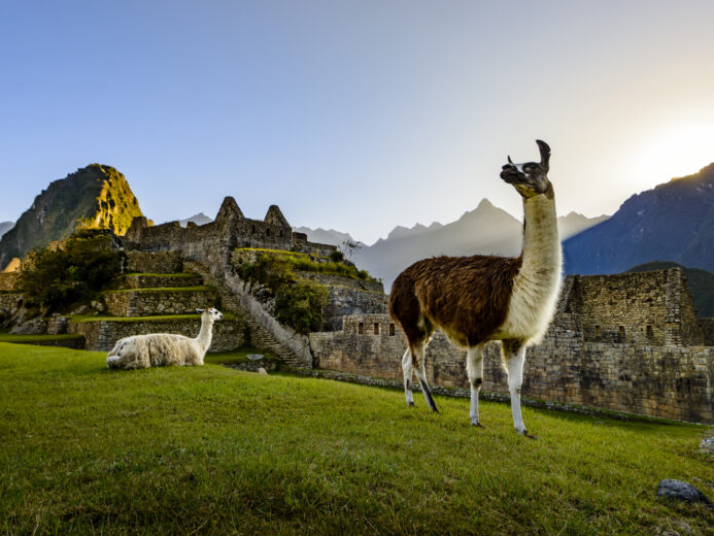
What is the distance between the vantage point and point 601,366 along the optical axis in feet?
35.2

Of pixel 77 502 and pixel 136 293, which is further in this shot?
pixel 136 293

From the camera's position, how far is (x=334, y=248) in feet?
108

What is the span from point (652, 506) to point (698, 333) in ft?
65.4

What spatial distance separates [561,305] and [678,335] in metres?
3.93

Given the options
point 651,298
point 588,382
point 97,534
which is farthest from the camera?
point 651,298

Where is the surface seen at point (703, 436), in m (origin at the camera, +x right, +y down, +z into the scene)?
(5.85, 2.87, 7.14)

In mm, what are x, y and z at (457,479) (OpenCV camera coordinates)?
(774, 1647, 3137)

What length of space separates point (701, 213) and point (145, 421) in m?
85.4

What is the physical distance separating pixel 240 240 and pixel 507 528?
2650 cm

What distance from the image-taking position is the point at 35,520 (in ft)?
6.82

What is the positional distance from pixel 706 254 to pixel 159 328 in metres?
73.1

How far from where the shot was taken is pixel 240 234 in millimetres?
27277

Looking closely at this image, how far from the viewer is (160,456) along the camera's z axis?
130 inches

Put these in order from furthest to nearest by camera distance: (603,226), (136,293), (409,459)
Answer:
(603,226)
(136,293)
(409,459)

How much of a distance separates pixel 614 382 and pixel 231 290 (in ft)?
65.0

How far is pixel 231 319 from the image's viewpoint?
2066 cm

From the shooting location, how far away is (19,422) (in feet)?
15.1

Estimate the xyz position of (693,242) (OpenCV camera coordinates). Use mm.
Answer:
(50148, -3752, 62876)

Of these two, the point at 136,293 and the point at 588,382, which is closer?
the point at 588,382

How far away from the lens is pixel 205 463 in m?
3.07

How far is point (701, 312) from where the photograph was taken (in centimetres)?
3605

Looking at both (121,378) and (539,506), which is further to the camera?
(121,378)
